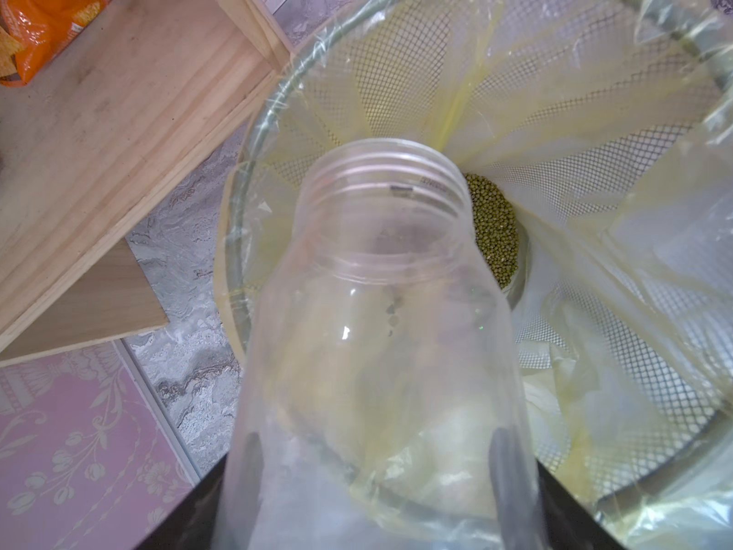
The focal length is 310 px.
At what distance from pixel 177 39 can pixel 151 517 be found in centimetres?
59.5

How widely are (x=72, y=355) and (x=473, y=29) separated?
0.693 m

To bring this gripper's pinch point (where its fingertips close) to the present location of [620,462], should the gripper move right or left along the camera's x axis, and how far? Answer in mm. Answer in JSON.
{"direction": "right", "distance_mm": 101}

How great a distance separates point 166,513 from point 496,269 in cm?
60.4

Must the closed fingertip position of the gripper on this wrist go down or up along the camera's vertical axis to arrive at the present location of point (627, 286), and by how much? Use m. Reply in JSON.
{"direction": "up", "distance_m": 0.044}

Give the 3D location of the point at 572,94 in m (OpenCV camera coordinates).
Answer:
(0.110, -0.090, 0.159)

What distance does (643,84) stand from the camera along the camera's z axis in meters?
0.128

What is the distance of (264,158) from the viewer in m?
0.155

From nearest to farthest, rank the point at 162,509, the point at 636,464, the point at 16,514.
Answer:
1. the point at 636,464
2. the point at 16,514
3. the point at 162,509

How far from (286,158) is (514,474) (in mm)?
159

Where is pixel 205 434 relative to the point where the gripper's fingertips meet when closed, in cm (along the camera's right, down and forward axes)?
(-25.1, 18.1, 39.2)

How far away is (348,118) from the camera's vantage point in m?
0.187

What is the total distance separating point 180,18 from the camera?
0.222 meters

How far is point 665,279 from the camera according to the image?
0.439 feet

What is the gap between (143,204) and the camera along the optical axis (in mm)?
243

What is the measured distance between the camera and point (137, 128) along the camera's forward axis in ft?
0.773

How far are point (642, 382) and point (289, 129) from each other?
207 millimetres

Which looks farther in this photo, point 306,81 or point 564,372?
point 564,372

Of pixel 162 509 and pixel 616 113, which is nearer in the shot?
pixel 616 113

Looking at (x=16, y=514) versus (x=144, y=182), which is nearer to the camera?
(x=144, y=182)

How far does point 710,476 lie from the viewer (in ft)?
0.330

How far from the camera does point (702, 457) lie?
106 mm

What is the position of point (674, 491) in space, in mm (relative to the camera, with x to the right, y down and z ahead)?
(109, 72, 107)

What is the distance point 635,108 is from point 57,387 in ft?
2.366

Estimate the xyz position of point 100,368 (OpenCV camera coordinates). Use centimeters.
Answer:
(-45.4, 15.0, 54.5)

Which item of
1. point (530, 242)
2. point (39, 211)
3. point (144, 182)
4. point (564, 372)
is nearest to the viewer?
point (564, 372)

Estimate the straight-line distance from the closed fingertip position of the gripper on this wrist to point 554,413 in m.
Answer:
0.122
